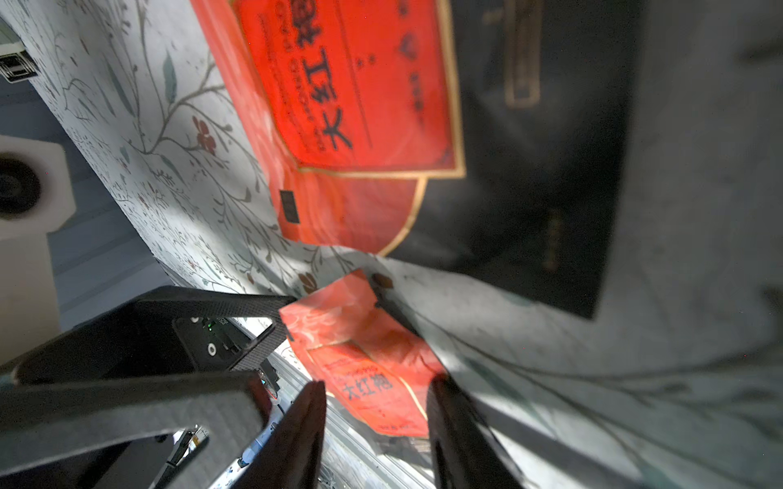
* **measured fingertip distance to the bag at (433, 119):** 8.5 centimetres
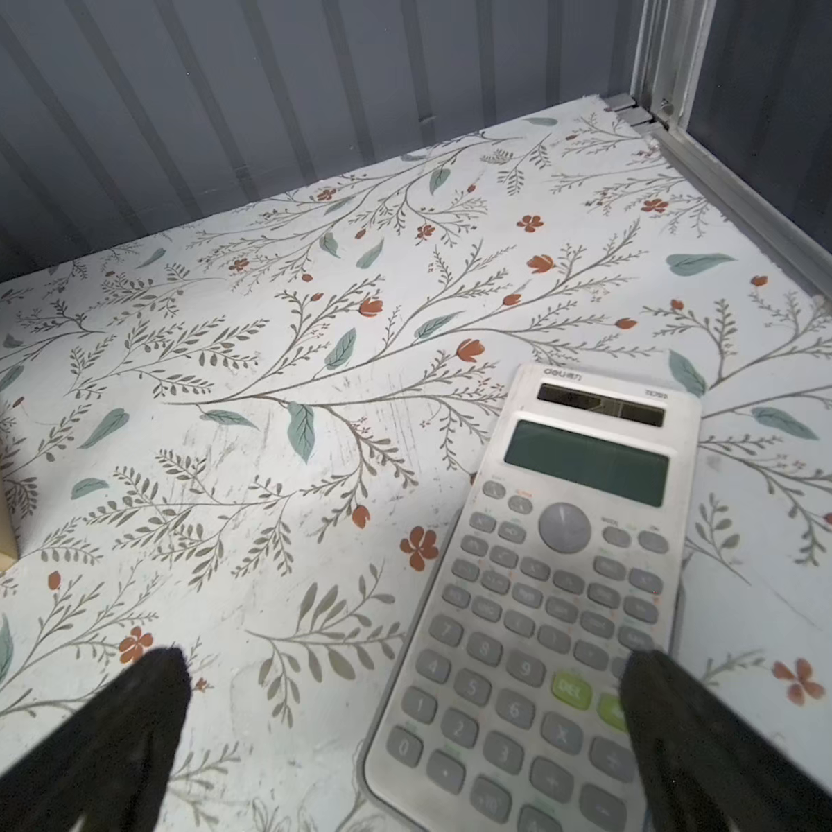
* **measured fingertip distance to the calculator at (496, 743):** 7.2 centimetres
